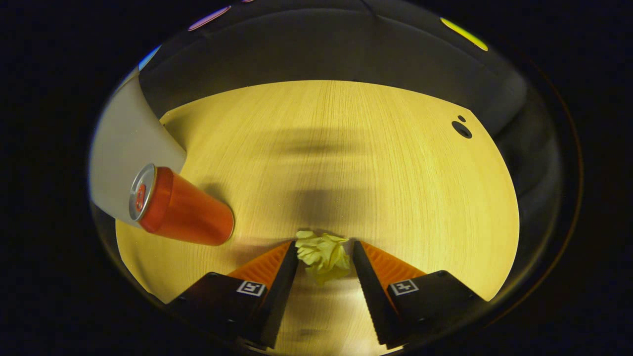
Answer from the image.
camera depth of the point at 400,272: 8 cm
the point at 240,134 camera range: 22 cm
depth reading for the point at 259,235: 15 cm
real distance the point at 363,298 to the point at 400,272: 8 cm
